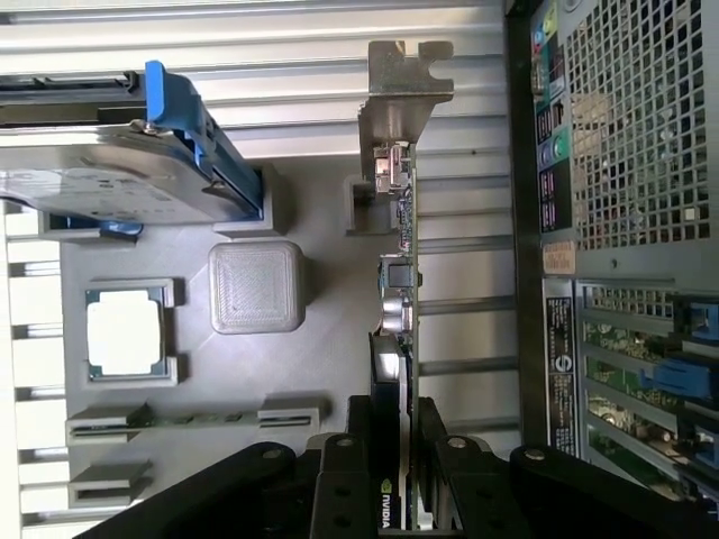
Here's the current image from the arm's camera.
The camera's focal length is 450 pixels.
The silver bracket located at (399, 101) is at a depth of 5.4 inches.
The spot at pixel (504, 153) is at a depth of 11.2 inches.
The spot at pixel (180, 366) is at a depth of 10.7 inches.
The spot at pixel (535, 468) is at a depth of 4.0 inches.
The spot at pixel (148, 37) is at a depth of 11.1 inches.
